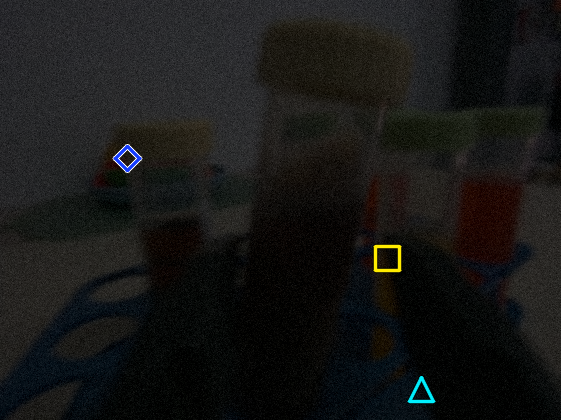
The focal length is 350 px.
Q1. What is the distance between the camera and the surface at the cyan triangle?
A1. Around 0.071m

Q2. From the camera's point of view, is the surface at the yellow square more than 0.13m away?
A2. No

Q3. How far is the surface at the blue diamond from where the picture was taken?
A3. Around 0.124m

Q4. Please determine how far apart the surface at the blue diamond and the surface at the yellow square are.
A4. Around 0.094m

